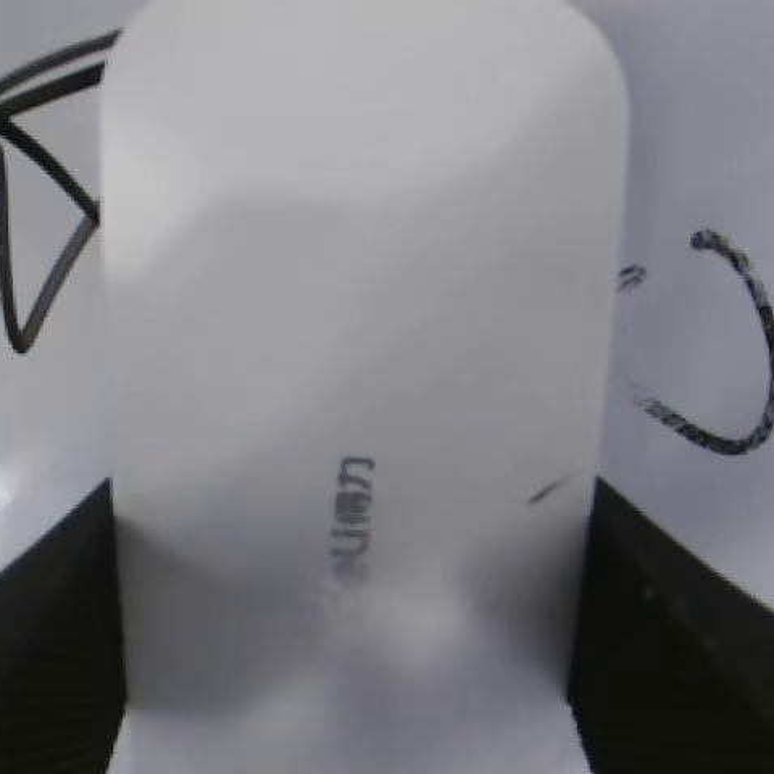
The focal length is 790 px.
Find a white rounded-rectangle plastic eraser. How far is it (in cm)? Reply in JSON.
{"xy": [362, 194], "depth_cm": 9.3}
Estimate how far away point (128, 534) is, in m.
0.102
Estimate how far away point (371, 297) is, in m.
0.094
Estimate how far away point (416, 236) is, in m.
0.093
